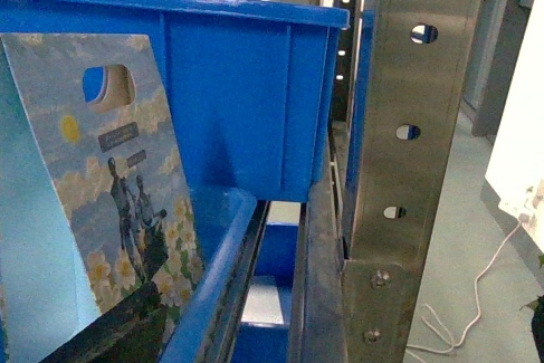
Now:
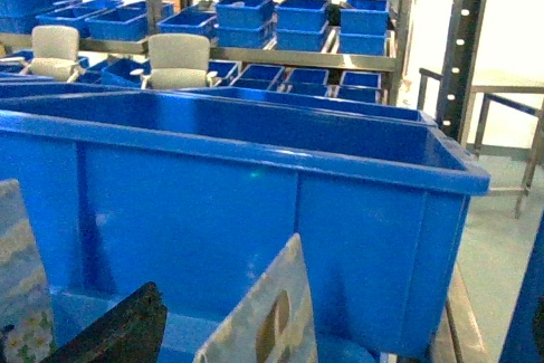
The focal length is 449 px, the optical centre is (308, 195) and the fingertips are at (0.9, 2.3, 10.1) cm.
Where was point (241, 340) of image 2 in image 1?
[59, 63]
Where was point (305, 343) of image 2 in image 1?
[161, 137]
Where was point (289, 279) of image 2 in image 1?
[133, 63]
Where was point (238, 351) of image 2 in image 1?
[55, 70]
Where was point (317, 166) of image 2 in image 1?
[181, 6]
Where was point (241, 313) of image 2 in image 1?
[59, 41]
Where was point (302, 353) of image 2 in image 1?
[158, 144]
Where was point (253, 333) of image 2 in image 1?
[77, 70]
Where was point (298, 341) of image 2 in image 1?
[151, 129]
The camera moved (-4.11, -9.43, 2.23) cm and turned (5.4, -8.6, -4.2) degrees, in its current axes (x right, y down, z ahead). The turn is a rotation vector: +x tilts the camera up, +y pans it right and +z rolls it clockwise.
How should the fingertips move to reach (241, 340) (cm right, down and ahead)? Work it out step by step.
Same point in image 1: (59, 63)
Lens distortion: small
With the camera's turn undone = (59, 63) rotated by (-5.4, 8.6, 4.2) degrees = (153, 101)
Disparity in y = 101 - 340 = -239 px
Pixels from centre = 101 - 195 = -94 px
Depth = (focal length * move down - pixels from centre * move ahead) / disparity = (449 * (-9.43) - (-94) * 2.23) / (-239) = (-4234.07 - (-209.62)) / (-239) = -4024.45 / (-239) = 16.8 cm
Right of the camera = (x - centre x) * depth / focal length = (241 - 308) * 16.8 / 449 = -2.5 cm
Down from the camera = (y - centre y) * depth / focal length = (340 - 195) * 16.8 / 449 = 5.4 cm
Offset = (right, down, depth) - fingertips = (-2.5, 5.4, 16.8) - (0.9, 2.3, 10.1) = (-3.4, 3.1, 6.7) cm
Between the fingers? no
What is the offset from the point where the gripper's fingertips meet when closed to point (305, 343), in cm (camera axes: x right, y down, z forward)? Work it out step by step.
Same point in image 1: (161, 137)
Lens distortion: small
With the camera's turn undone = (161, 137) rotated by (-5.4, 8.6, 4.2) degrees = (236, 173)
Disparity in y = 173 - 343 = -170 px
Pixels from centre = 173 - 195 = -22 px
Depth = (focal length * move down - pixels from centre * move ahead) / disparity = (449 * (-9.43) - (-22) * 2.23) / (-170) = (-4234.07 - (-49.06)) / (-170) = -4185.01 / (-170) = 24.6 cm
Right of the camera = (x - centre x) * depth / focal length = (305 - 308) * 24.6 / 449 = -0.2 cm
Down from the camera = (y - centre y) * depth / focal length = (343 - 195) * 24.6 / 449 = 8.1 cm
Offset = (right, down, depth) - fingertips = (-0.2, 8.1, 24.6) - (0.9, 2.3, 10.1) = (-1.1, 5.8, 14.5) cm
Between the fingers? no
